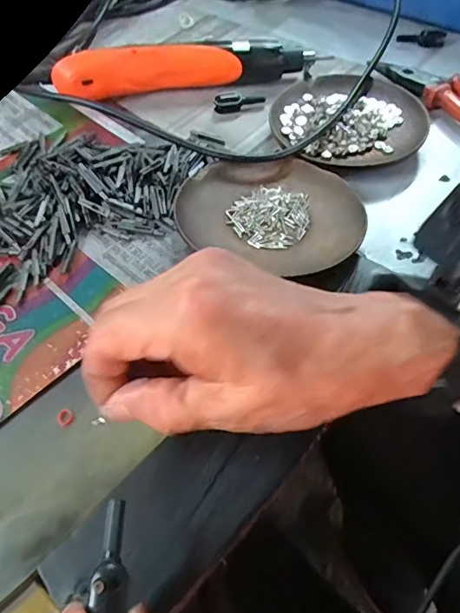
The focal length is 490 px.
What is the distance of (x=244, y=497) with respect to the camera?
213mm

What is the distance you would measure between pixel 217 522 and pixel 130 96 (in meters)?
0.36

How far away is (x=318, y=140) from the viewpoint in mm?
355

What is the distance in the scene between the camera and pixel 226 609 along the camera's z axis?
0.33m

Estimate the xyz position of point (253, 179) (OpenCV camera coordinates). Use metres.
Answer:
(0.016, -0.087, 0.334)

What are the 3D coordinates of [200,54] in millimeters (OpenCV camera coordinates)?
(-24, -206, 398)

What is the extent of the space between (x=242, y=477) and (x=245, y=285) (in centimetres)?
9.4

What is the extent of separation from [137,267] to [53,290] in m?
0.05

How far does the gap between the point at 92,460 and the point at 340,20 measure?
19.08 inches

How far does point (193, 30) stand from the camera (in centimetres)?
49.4

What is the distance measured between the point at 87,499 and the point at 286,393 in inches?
4.47

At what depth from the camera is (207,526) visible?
0.681ft

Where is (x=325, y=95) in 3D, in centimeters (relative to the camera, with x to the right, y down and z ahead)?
(7.6, -16.7, 38.7)

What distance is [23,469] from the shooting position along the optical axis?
0.750ft

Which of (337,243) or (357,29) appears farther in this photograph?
(357,29)

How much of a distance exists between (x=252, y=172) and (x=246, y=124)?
0.08 metres

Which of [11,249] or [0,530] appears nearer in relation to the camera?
[0,530]

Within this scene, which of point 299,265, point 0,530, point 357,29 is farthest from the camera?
point 357,29

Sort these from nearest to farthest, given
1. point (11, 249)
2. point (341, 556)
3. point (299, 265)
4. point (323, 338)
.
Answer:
point (323, 338)
point (299, 265)
point (11, 249)
point (341, 556)

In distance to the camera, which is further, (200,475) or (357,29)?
(357,29)

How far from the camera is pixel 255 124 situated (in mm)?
386

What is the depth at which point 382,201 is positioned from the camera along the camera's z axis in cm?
33.9

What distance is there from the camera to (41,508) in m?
0.22
